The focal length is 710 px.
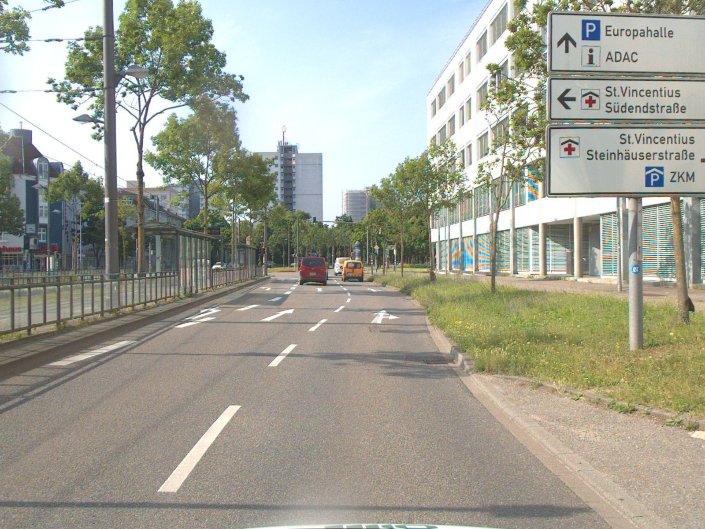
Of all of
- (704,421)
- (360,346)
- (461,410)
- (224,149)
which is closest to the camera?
(704,421)

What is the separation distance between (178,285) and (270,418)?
19.3m

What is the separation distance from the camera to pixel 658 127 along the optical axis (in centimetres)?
1039

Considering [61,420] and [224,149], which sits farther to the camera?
[224,149]

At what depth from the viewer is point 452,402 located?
829 centimetres

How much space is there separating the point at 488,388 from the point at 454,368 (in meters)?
1.82

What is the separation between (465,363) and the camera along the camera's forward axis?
36.9 feet

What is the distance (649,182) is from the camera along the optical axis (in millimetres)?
9810

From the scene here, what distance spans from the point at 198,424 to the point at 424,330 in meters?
10.4

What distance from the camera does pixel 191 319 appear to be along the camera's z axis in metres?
18.6

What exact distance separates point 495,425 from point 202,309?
16.5 meters

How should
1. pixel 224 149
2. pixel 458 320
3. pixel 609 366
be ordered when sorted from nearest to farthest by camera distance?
pixel 609 366
pixel 458 320
pixel 224 149

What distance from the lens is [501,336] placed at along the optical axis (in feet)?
39.3

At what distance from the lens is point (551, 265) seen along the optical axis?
139 feet

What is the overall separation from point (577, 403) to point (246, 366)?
16.1 ft

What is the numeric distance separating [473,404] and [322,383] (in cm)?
209

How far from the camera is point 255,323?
58.2 ft

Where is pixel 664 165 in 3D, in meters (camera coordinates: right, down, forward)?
(4.53, -1.37, 10.38)

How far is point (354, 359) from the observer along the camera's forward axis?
1159cm

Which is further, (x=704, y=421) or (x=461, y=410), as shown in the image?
(x=461, y=410)

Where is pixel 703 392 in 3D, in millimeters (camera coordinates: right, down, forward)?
(3761, 1306, 7684)

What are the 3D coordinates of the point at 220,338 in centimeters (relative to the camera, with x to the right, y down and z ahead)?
(-265, 142, 1422)

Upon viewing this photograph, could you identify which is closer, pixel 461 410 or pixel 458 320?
pixel 461 410
